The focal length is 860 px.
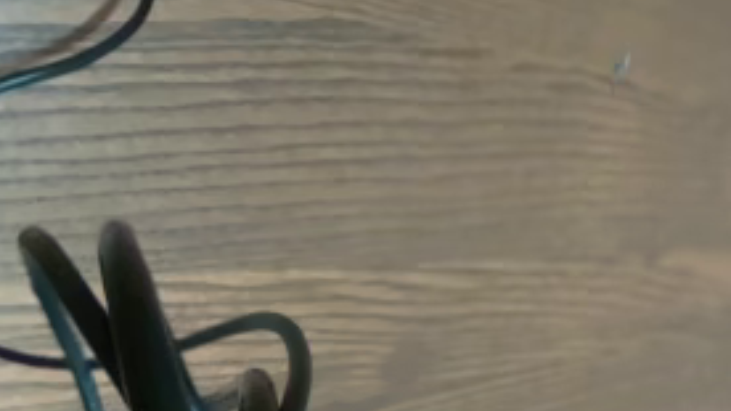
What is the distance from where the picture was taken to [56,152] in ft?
1.037

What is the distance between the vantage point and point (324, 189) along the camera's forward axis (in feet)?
1.379

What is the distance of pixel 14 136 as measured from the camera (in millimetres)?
303

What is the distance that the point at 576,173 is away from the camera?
57.8 cm

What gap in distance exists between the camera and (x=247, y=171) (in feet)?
1.260

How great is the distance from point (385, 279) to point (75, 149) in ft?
0.645

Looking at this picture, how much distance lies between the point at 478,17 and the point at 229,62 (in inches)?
6.61

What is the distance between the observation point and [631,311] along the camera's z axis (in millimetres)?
666

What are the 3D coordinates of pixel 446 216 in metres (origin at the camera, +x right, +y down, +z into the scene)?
(0.043, 0.006, 0.492)

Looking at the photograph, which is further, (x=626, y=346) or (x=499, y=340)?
(x=626, y=346)

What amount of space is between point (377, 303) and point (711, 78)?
368 mm

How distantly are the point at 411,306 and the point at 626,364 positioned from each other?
10.52 inches

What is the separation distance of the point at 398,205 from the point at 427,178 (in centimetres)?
2.6

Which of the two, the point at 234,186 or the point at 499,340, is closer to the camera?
the point at 234,186

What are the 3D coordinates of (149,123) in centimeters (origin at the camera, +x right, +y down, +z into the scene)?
(-8.8, -3.3, 34.3)

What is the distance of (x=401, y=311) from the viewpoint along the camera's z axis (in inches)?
18.82

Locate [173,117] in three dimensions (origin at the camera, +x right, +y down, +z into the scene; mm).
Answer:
(-80, -36, 351)

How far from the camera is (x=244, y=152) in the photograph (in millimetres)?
381

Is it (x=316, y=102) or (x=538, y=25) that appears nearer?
(x=316, y=102)

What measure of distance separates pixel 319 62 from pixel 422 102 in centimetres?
7.7

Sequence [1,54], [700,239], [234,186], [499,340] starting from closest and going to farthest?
[1,54] < [234,186] < [499,340] < [700,239]

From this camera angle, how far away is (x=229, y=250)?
15.12 inches

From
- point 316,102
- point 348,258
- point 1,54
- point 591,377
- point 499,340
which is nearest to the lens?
point 1,54
